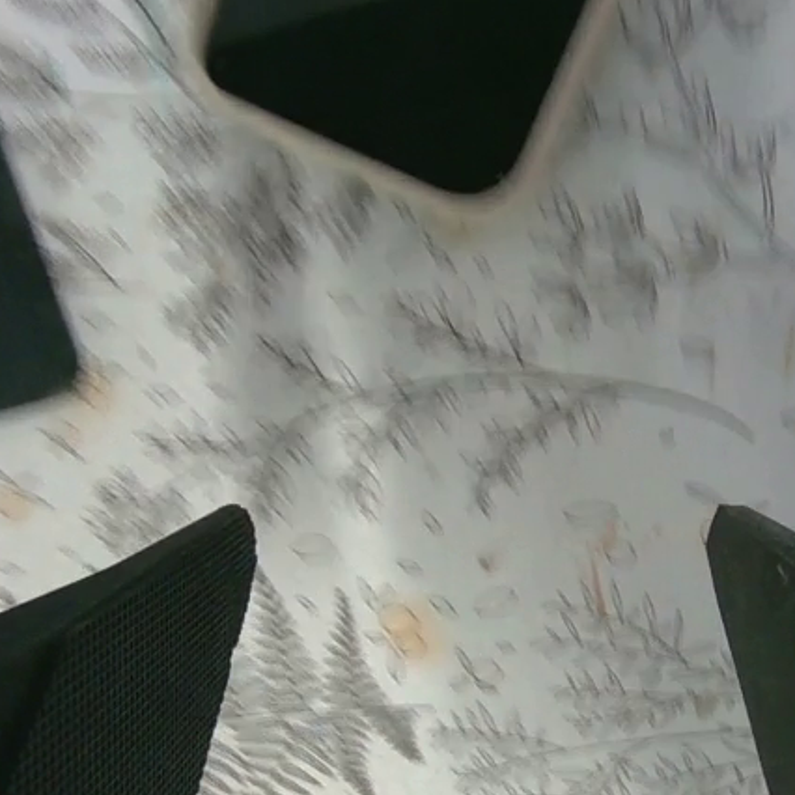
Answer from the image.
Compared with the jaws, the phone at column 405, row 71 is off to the left.
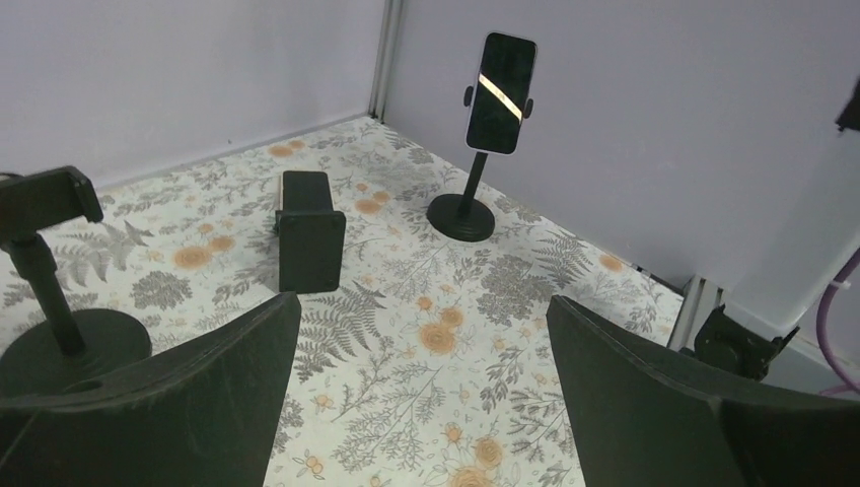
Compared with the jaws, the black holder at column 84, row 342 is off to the left.
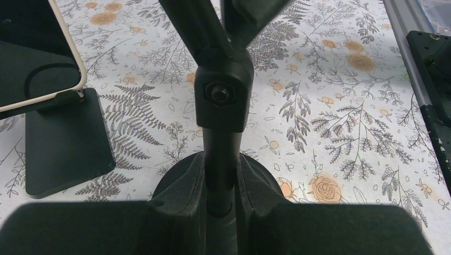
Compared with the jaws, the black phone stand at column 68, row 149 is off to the left.
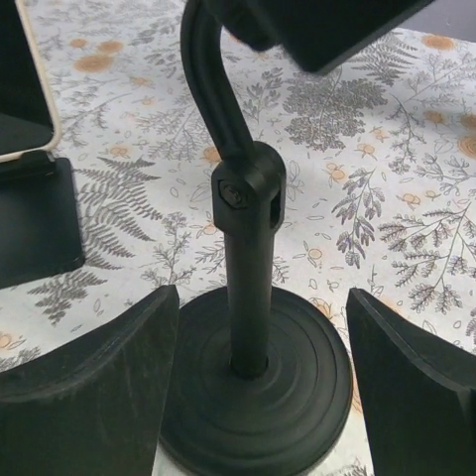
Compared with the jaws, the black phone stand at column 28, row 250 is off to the left.
